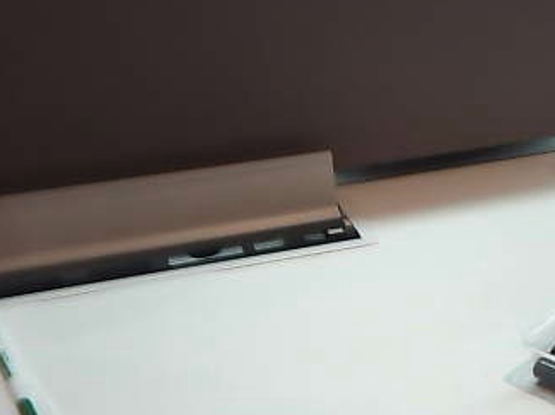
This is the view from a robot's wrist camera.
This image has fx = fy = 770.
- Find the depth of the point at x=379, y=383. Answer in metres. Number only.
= 0.483
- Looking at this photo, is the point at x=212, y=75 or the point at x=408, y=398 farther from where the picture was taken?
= point at x=212, y=75
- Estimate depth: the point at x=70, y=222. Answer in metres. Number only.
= 0.738
